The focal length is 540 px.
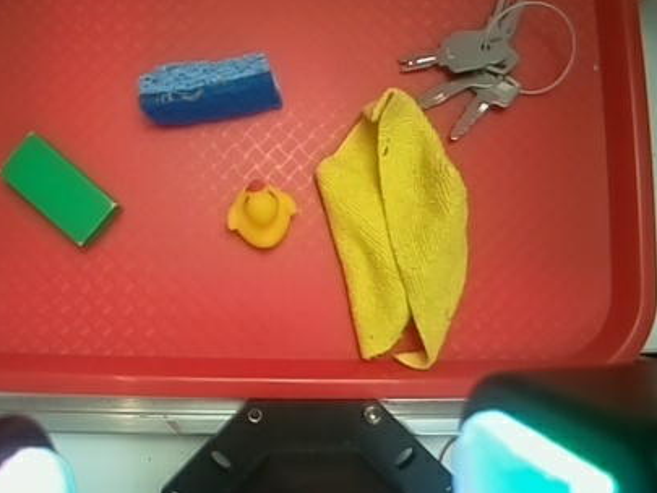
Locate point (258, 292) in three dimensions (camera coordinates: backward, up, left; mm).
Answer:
(-287, -25, 37)

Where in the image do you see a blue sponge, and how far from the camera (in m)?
(206, 90), 0.267 m

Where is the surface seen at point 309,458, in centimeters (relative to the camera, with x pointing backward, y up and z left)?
(-25.3, -10.1, 0.9)

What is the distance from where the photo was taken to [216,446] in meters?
0.263

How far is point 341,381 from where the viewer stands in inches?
10.85

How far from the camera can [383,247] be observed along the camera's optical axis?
0.900 ft

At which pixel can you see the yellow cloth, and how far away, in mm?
(396, 222), 274 mm

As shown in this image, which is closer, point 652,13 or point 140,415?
point 140,415

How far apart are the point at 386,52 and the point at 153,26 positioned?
133 millimetres

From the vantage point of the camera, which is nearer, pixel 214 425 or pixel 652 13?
pixel 214 425

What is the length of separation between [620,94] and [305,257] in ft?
0.661

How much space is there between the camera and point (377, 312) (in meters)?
0.282

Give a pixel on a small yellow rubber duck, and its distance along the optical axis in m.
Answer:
(263, 213), 0.273 m

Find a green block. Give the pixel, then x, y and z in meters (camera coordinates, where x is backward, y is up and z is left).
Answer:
(60,188), at (-0.268, 0.031, 0.140)

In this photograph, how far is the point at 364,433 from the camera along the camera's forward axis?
0.270m

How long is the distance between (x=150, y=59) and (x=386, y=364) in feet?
0.697

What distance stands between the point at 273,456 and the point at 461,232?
0.479 ft

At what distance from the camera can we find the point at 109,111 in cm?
28.6

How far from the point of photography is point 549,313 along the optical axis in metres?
0.307

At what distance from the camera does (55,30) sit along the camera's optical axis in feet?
0.941
